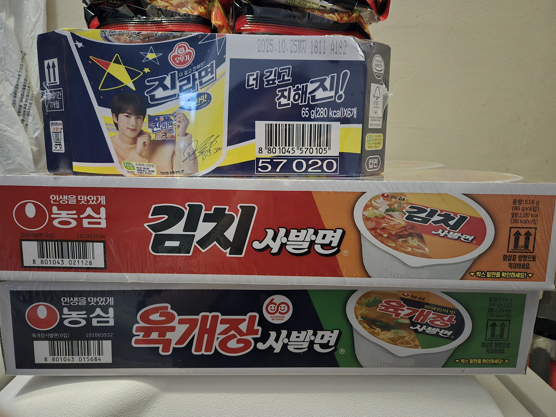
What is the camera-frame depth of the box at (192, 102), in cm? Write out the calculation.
Edges: (41, 100), (387, 108)
Physical size across the line of sight ≈ 36.7 cm
Size in pixels = sqrt((387 - 41)^2 + (108 - 100)^2) = 346 px
Focal length ≈ 370 px
Depth = focal length * physical size / size in pixels = 370 * 36.7 / 346 = 39.2 cm
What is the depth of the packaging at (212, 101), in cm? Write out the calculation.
Edges: (41, 101), (388, 110)
Physical size across the line of sight ≈ 36.8 cm
Size in pixels = sqrt((388 - 41)^2 + (110 - 101)^2) = 347 px
Depth = focal length * physical size / size in pixels = 370 * 36.8 / 347 = 39.2 cm
